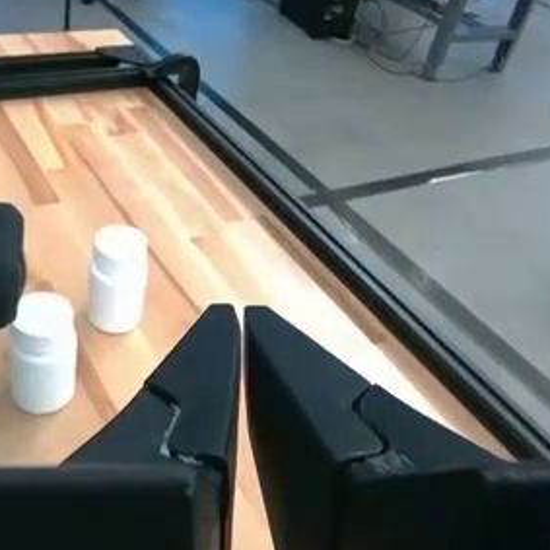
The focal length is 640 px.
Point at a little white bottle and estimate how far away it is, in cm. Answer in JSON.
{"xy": [121, 243], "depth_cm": 42.7}
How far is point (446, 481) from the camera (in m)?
0.040
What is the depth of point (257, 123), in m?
2.661
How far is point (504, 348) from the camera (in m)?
1.788
